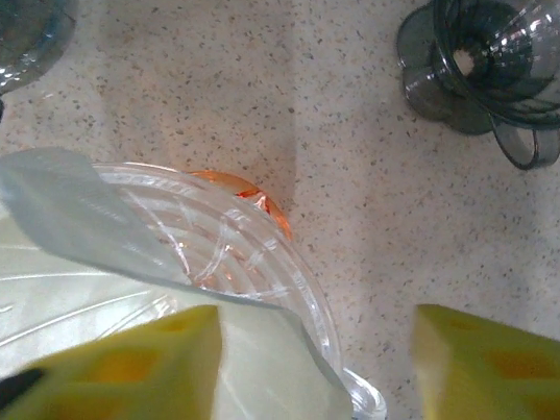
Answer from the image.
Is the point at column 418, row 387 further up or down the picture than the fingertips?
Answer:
down
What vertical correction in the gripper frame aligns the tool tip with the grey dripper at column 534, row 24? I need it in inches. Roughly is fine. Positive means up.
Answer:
2
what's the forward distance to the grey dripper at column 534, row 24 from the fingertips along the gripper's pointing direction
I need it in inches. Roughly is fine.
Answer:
7
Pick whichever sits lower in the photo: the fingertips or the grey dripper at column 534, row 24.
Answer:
the fingertips
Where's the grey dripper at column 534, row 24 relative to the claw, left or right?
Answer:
right
